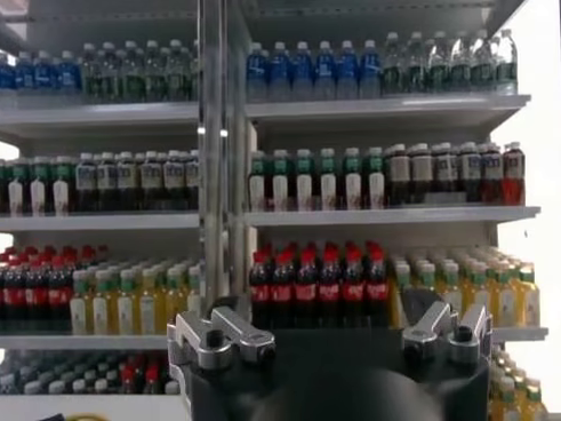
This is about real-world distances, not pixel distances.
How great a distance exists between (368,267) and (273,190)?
0.38 m

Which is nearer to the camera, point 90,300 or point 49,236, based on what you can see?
point 90,300

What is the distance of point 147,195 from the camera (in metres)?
1.26

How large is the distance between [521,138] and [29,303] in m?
1.83

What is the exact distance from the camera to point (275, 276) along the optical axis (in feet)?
3.77

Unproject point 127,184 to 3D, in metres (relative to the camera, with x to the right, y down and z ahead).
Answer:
(-0.486, -0.082, 1.267)

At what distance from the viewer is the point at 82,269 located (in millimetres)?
1303

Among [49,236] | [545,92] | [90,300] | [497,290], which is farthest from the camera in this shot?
[49,236]

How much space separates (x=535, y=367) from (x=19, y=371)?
1.82 meters

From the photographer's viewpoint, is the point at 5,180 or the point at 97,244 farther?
the point at 97,244

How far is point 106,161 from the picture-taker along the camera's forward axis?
1278 millimetres

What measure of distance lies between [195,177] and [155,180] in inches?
5.34

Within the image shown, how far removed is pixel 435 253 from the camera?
1.26m

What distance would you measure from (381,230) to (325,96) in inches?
21.69

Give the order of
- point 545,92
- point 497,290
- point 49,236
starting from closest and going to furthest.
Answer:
point 497,290 < point 545,92 < point 49,236

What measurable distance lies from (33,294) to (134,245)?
37.6 centimetres

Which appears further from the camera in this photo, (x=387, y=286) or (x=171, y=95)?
(x=171, y=95)

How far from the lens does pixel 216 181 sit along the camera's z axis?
3.479ft

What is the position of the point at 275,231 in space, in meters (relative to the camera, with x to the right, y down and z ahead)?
(-0.014, 0.082, 1.475)

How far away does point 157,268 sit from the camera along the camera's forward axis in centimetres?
124.0

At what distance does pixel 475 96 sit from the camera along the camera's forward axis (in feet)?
3.70

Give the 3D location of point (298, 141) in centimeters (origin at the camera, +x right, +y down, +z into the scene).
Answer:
(7.4, -26.6, 146.8)

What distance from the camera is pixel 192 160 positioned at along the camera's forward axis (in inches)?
49.18
